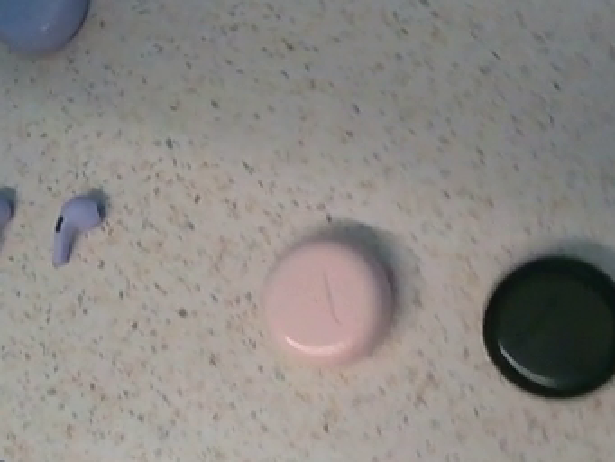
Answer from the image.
* **nearer to lens (the surface at (581, 147) / the round lilac charging case at (36, 0)):** the surface at (581, 147)
* **the surface at (278, 109) z distance from camera:** 11.7 inches
* **nearer to lens (the surface at (251, 302) / the surface at (529, 444)):** the surface at (529, 444)
* **the surface at (4, 109)-the surface at (408, 192) closer to camera:** the surface at (408, 192)
